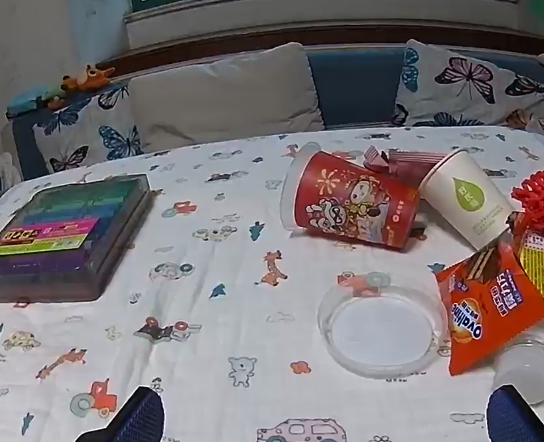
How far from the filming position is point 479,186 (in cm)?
32.1

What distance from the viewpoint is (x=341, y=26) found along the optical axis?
1.505 meters

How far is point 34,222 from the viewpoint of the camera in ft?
1.441

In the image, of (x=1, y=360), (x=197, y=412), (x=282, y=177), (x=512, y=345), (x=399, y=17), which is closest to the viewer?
(x=512, y=345)

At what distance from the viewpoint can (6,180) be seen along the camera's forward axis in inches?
57.15

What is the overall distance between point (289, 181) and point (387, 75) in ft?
3.563

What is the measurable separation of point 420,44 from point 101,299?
1264 millimetres

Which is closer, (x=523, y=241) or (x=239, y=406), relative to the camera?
(x=239, y=406)

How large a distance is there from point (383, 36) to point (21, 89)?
60.83 inches

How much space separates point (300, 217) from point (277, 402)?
179 millimetres

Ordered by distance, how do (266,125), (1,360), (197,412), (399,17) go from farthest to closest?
(399,17) → (266,125) → (1,360) → (197,412)

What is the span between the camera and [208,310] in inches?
13.09

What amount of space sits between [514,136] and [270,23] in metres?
1.565

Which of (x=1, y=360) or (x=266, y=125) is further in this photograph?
(x=266, y=125)

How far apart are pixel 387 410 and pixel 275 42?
1565 millimetres

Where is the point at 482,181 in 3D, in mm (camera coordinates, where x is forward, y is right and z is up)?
(323, 186, 40)

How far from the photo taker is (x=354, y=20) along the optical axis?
1761 millimetres

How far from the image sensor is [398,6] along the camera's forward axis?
1.762m

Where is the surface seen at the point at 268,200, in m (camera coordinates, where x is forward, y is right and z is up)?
(0.481, -0.004, 0.025)

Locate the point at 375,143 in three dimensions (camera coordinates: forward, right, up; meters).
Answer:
(0.604, 0.158, 0.122)

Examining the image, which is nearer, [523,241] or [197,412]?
[197,412]

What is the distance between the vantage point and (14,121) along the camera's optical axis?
141.4 centimetres

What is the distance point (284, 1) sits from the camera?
5.895 ft
